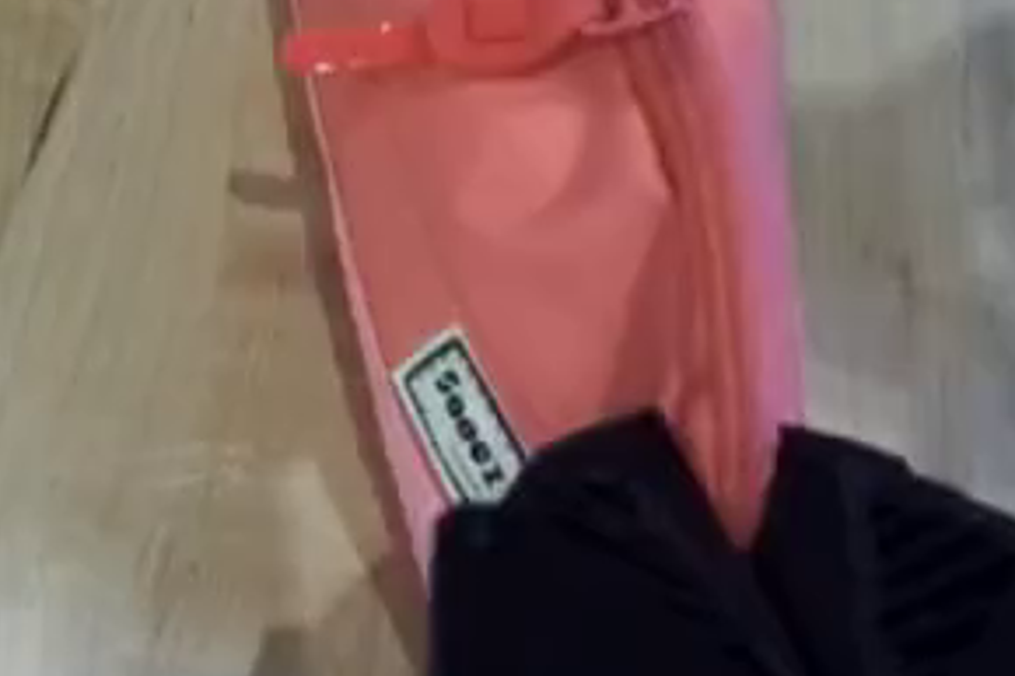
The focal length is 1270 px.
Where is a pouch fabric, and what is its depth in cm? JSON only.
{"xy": [642, 288], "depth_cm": 20.5}
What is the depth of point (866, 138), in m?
0.338
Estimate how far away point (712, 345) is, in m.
0.196
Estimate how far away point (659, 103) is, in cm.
21.4
